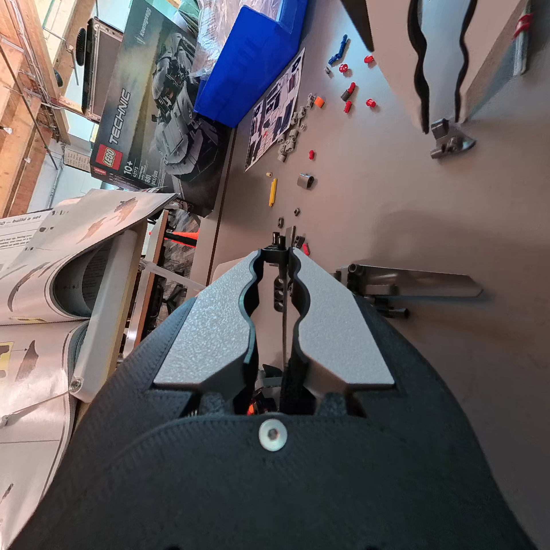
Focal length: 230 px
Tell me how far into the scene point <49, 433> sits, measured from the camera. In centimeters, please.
The depth is 22.6 centimeters.
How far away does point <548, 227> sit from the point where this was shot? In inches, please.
It's roughly 4.5 inches from the lens.
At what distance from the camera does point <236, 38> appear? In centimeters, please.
The depth is 36.9 centimeters.
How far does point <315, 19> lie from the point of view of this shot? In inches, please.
Around 14.1 inches.
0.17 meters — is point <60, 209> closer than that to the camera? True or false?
False.
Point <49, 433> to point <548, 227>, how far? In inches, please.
roughly 16.3 inches
